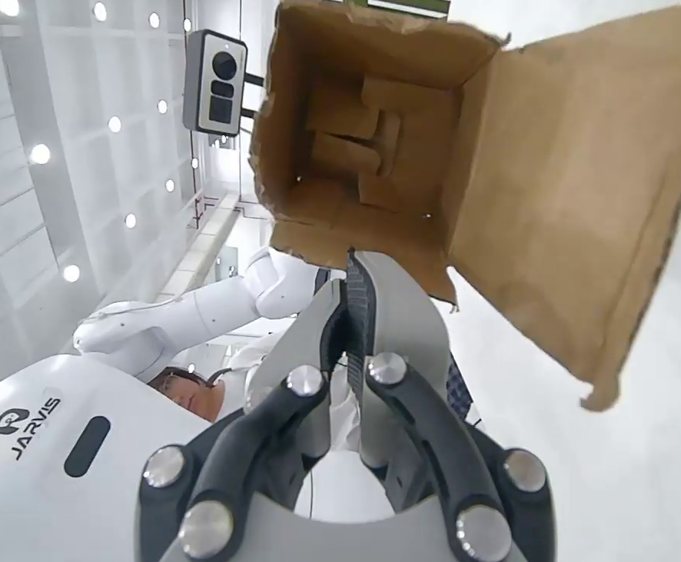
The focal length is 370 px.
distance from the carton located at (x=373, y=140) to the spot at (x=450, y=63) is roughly 1.9 inches
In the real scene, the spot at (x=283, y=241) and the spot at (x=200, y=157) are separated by 228.2 inches, point to point.
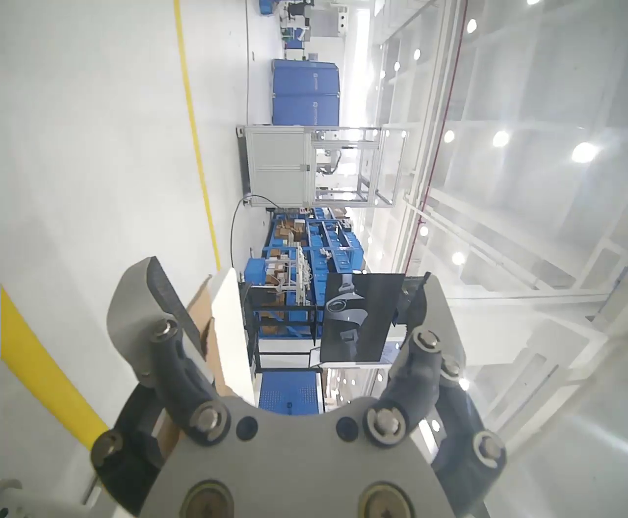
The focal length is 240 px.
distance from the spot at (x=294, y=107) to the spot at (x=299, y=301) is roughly 173.3 inches
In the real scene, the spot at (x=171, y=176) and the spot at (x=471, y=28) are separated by 251.7 inches, point to point.
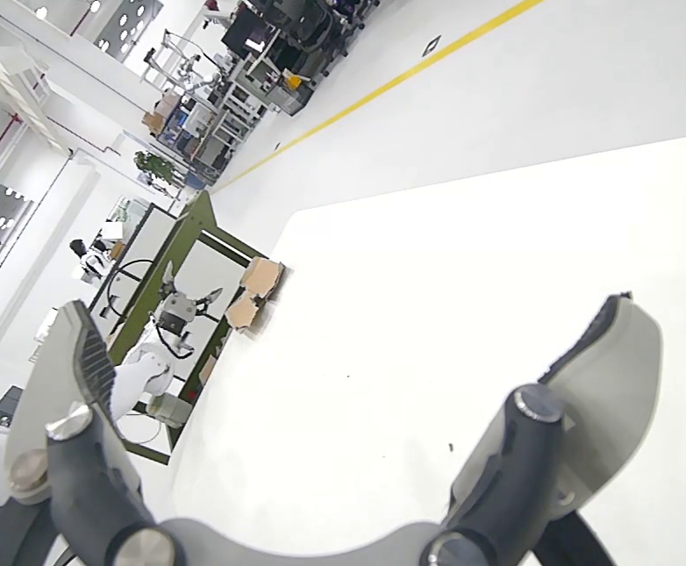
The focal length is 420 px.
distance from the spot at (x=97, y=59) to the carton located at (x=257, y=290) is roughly 169.4 inches
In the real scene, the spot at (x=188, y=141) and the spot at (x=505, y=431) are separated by 183.1 inches, point to point.
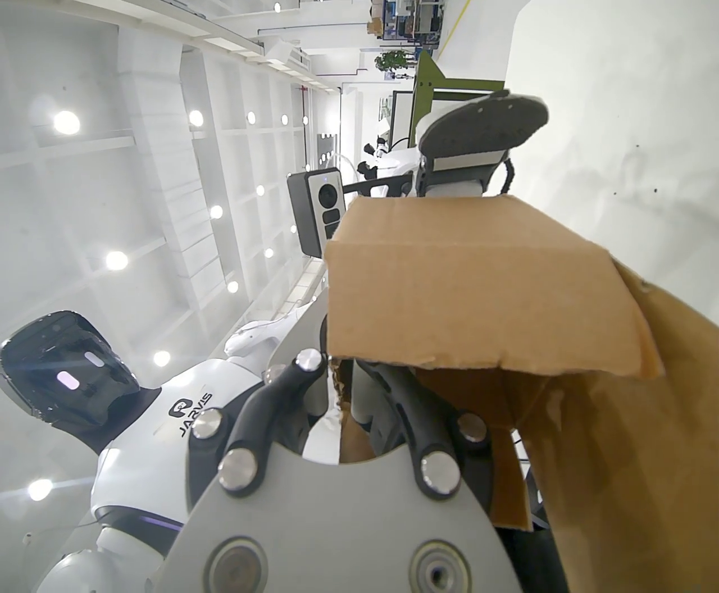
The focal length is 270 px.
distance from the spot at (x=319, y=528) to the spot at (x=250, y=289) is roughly 195.7 inches
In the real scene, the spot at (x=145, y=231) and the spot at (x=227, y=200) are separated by 44.4 inches, point to point.
